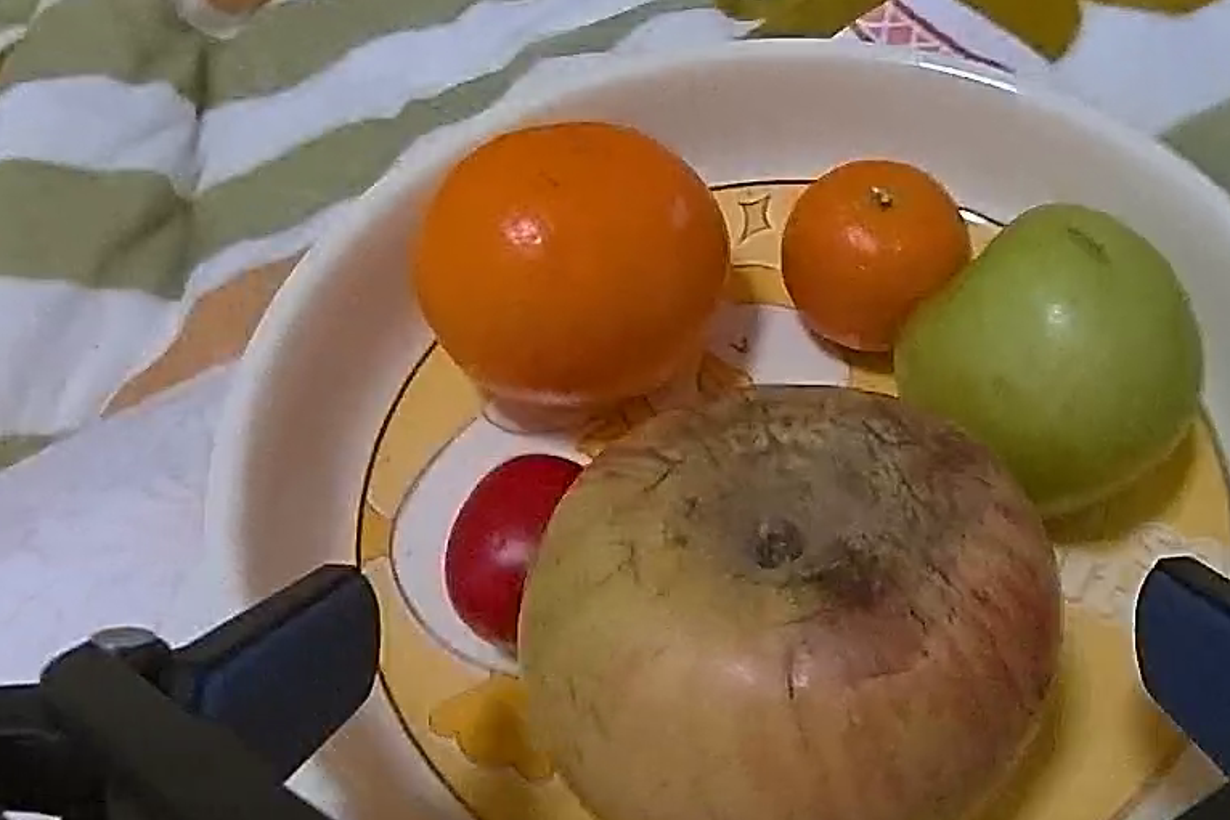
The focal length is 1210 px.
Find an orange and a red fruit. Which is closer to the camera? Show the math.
Orange: pixel (567, 252), depth ~ 20.9 cm
Red fruit: pixel (505, 514), depth ~ 18.8 cm
Depths: 18.8 < 20.9
Closer to the camera: red fruit
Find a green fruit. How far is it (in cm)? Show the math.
Location: (1067, 347)
Edges: (970, 264), (1163, 457)
Apparent size = sqrt((1163 - 970)**2 + (457 - 264)**2) = 273 px
Real size ~ 4.6 cm
Depth = focal length * real size / apparent size = 1210 * 4.6 / 273 = 20.4 cm
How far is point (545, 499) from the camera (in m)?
0.19
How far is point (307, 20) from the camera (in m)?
0.66
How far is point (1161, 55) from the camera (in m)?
0.45
